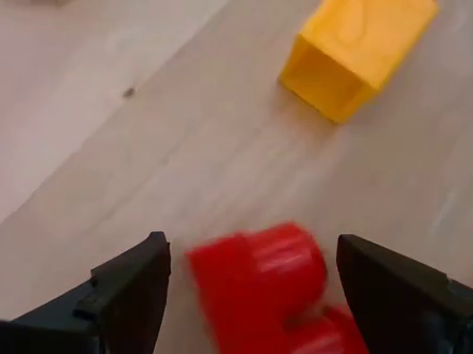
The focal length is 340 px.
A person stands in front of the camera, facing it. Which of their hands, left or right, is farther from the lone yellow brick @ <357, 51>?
right

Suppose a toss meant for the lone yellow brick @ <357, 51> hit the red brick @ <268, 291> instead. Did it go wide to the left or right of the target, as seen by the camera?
left

